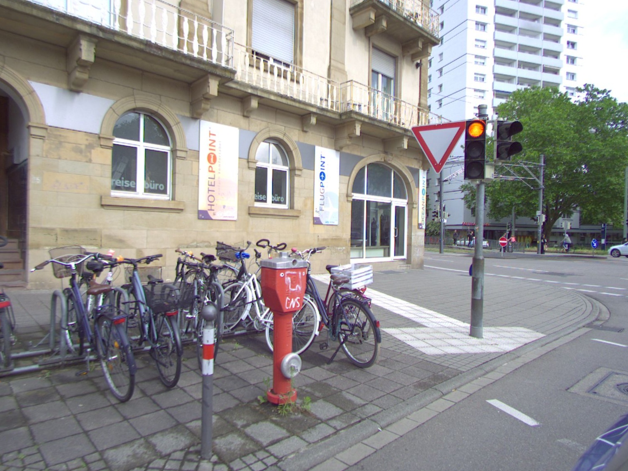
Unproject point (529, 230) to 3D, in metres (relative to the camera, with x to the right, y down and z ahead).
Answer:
(37.67, -0.81, 76.68)

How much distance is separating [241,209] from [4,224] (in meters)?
5.38

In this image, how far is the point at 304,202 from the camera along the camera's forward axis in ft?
38.9

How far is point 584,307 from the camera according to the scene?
913 cm

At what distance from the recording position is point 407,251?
16.2 m

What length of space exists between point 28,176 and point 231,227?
4.41m

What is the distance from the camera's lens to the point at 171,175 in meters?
9.05

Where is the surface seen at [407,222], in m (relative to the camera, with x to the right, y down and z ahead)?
(3.54, -0.48, 16.15)

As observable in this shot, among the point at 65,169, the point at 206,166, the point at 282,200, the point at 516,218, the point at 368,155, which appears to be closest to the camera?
the point at 65,169

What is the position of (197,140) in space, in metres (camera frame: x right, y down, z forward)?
(-2.69, -2.09, 9.29)

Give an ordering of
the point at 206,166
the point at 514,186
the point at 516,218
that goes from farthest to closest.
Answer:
the point at 516,218
the point at 514,186
the point at 206,166

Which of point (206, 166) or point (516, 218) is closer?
point (206, 166)

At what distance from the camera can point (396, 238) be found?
654 inches

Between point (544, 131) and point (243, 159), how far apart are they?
50.8m

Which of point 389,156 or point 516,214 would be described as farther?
point 516,214

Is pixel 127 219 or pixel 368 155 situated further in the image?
pixel 368 155

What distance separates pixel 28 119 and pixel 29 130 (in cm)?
24

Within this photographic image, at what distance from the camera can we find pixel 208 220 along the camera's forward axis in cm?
954

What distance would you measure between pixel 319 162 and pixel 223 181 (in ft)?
11.3

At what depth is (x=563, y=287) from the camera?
39.9 feet

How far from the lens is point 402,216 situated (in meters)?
16.4

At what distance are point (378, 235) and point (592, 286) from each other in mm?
8492

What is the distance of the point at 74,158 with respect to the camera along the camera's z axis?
24.3 ft
